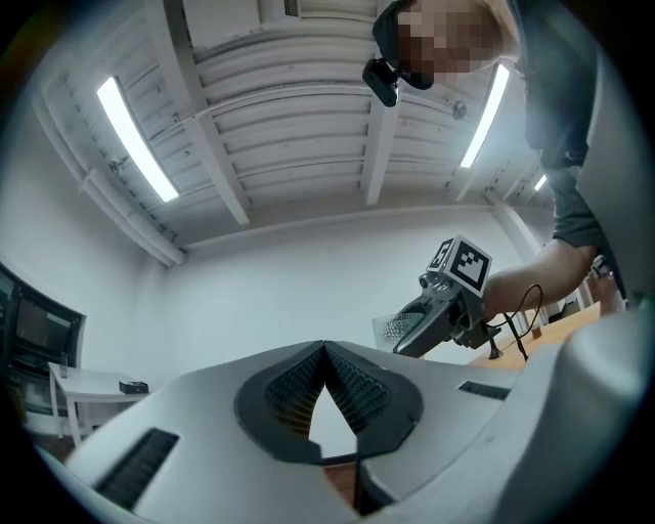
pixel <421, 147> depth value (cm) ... 132.0
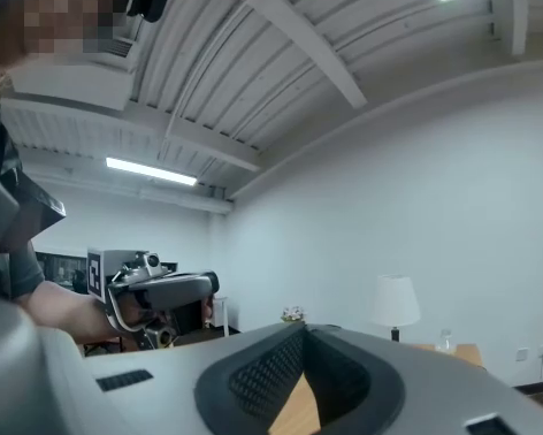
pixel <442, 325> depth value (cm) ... 59.5
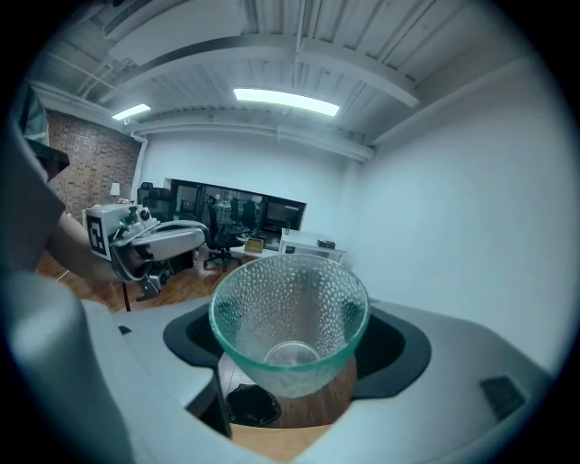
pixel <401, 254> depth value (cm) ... 98.5
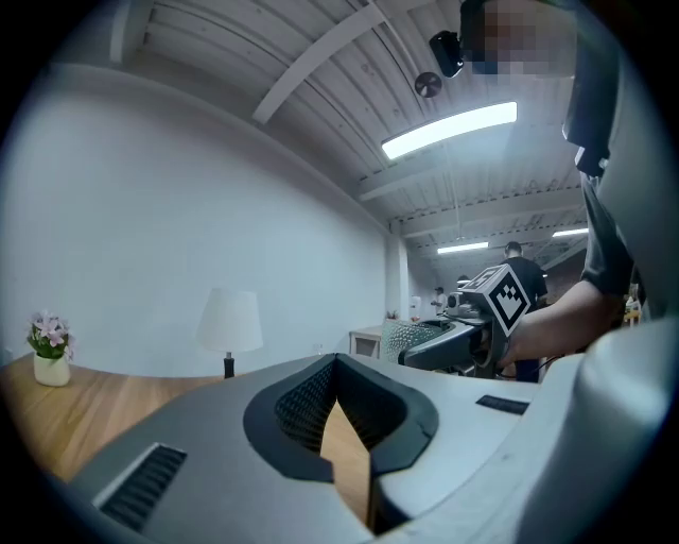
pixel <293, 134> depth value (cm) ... 116.9
